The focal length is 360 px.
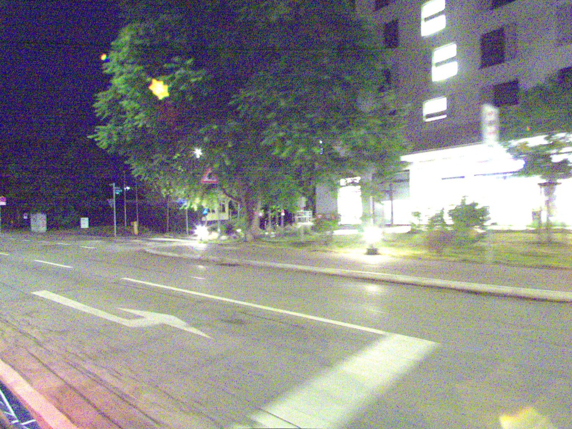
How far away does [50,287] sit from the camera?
741 centimetres

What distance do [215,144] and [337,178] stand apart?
453 centimetres

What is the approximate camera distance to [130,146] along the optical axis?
43.4ft

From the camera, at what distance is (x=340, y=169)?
1494 cm

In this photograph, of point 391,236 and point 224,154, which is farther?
point 391,236

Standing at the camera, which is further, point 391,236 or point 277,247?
point 391,236

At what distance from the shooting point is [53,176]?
2983cm

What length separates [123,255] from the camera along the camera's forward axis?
44.7ft

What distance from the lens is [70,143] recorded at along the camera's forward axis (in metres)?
33.8

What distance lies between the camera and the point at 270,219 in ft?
62.4

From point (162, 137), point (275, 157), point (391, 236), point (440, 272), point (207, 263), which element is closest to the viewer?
point (440, 272)

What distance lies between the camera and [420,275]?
761 cm

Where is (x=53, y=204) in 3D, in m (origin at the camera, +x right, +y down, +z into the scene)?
(-19.90, -0.86, 30.36)

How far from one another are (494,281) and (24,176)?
33394 millimetres

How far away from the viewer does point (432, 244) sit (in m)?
9.95

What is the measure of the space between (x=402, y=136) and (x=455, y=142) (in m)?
8.05

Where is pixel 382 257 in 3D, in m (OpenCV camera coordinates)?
(2.68, 1.16, 9.95)

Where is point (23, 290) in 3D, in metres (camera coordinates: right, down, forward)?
(-5.28, 1.49, 7.12)

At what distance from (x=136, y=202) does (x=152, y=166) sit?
29601mm

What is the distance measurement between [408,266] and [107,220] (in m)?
45.2

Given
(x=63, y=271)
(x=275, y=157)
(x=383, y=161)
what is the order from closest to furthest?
(x=63, y=271), (x=275, y=157), (x=383, y=161)

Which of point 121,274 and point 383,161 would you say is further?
point 383,161

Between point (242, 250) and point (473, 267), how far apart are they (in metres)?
7.32
